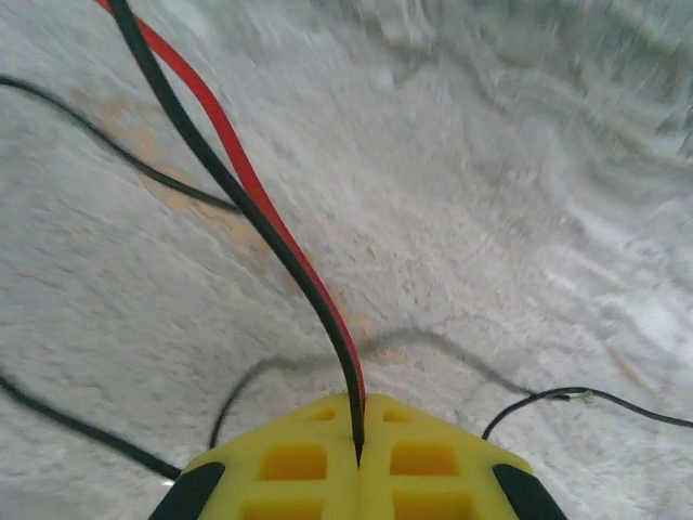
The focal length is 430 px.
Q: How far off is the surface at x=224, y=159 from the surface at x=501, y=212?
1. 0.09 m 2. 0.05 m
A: 1.
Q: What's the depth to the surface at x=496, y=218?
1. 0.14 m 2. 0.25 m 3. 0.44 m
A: 1.
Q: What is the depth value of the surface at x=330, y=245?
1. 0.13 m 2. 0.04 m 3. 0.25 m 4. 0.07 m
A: 1.
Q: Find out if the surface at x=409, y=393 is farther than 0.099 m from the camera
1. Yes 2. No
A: 1.
